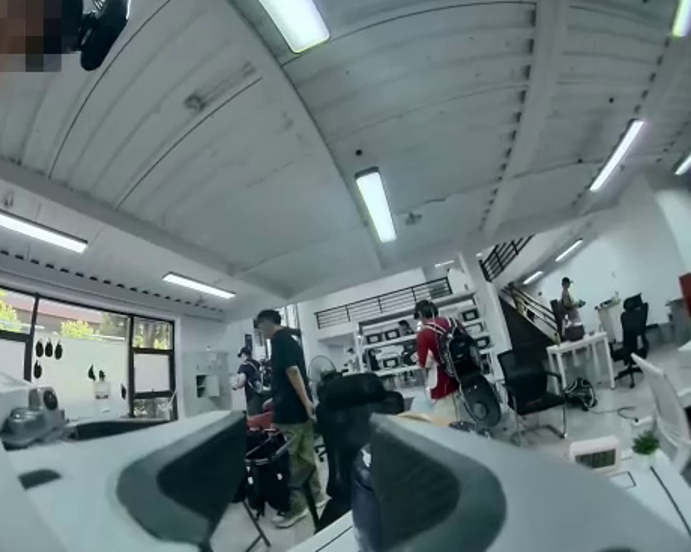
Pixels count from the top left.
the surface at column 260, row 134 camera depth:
1.5 meters
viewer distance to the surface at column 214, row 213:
2.1 meters
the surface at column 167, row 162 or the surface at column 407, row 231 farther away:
the surface at column 407, row 231
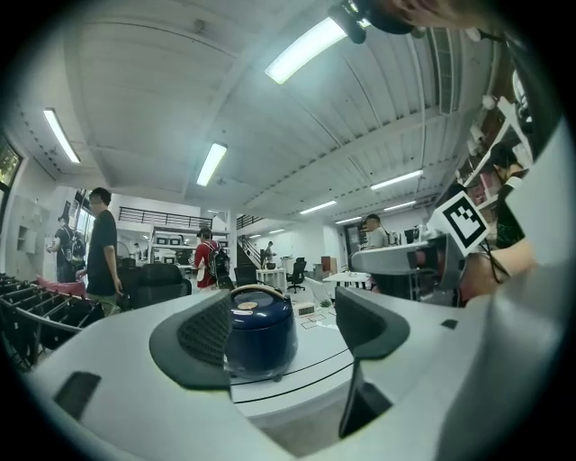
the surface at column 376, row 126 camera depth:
1.5 meters
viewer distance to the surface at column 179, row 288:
0.9 meters
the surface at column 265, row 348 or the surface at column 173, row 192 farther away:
the surface at column 173, row 192
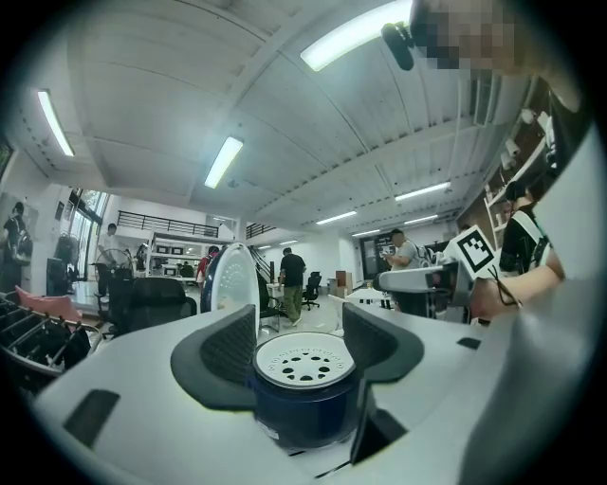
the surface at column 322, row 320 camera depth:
2.8 meters
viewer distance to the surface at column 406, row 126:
1.4 meters
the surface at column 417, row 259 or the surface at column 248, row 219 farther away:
the surface at column 248, row 219
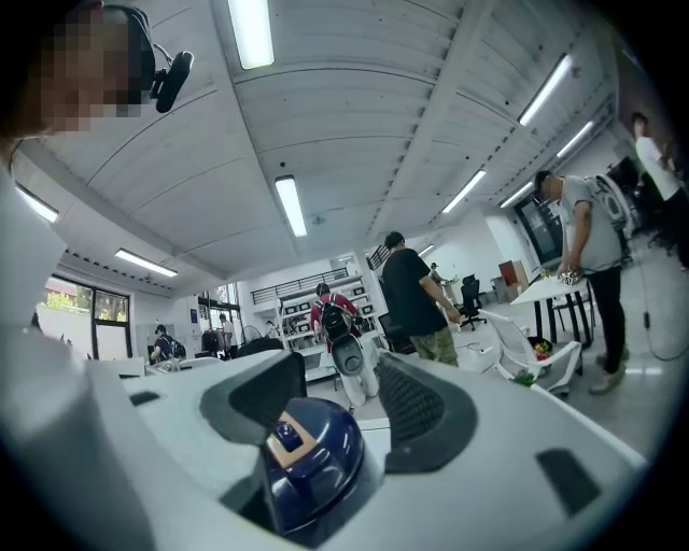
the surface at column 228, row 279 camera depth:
3.5 meters
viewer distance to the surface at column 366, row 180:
2.2 meters
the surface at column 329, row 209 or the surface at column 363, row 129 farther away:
the surface at column 329, row 209
